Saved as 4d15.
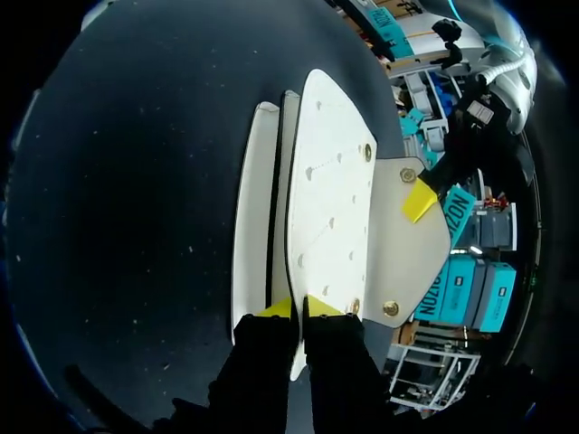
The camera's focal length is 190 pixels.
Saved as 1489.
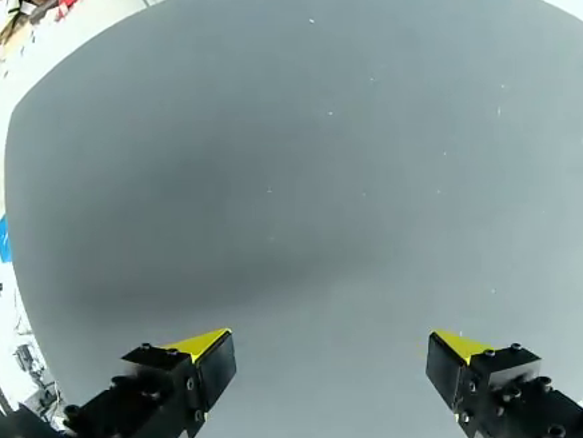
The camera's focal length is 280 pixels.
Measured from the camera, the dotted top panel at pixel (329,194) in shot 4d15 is 12.4 centimetres away.
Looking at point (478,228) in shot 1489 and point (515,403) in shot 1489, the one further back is point (478,228) in shot 1489.
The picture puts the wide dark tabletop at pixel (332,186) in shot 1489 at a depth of 21.3 centimetres.
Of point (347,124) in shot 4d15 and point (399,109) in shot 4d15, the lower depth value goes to point (347,124) in shot 4d15.
